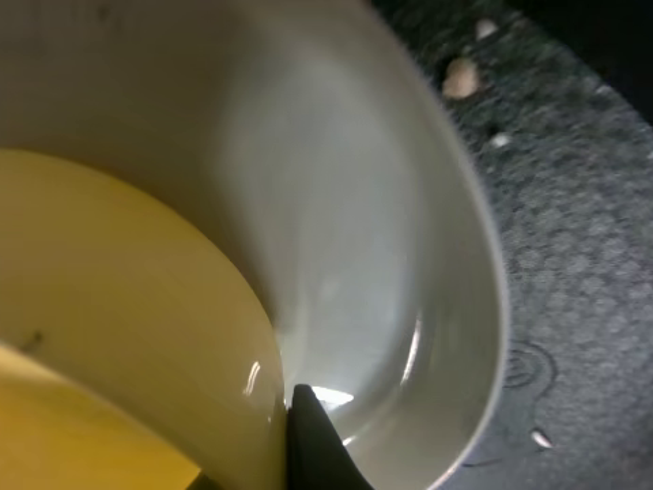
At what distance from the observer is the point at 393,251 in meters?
0.093

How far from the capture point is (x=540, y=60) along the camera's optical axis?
0.230ft

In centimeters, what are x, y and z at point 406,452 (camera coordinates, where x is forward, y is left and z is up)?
(13.4, -2.3, -6.2)

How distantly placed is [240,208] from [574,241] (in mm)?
65

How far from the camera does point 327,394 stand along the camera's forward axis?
0.122 metres

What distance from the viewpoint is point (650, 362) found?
0.344 feet

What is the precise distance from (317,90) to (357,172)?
0.017 metres

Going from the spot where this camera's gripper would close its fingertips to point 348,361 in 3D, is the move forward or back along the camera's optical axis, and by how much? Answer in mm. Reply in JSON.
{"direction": "forward", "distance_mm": 19}

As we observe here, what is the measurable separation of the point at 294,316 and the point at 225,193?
0.115 feet

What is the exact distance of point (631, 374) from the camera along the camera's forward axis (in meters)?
0.108

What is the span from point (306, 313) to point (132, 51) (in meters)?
0.066

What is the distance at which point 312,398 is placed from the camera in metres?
0.084

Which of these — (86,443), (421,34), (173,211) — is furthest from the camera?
(86,443)

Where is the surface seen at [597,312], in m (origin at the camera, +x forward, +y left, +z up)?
(0.098, -0.056, -0.014)

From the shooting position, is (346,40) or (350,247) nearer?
(346,40)

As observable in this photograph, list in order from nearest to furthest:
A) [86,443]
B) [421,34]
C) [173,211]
[421,34] < [173,211] < [86,443]

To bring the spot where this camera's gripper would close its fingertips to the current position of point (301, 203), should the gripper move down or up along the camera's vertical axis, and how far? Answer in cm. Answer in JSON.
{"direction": "up", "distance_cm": 4.3}

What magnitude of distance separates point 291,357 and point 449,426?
1.92 inches

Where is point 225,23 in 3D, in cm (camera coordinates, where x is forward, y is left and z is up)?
(7.0, 1.7, 3.6)

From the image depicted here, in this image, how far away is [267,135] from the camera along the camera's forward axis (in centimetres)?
8.1

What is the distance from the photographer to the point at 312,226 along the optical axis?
0.300ft

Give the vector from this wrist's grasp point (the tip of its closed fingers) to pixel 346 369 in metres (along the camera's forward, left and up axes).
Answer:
(0.021, -0.015, 0.002)

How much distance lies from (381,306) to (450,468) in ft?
0.224

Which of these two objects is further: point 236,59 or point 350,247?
point 350,247

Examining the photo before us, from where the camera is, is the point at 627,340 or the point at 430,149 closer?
the point at 430,149

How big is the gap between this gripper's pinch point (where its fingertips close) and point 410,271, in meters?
0.040

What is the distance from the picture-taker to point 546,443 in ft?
0.415
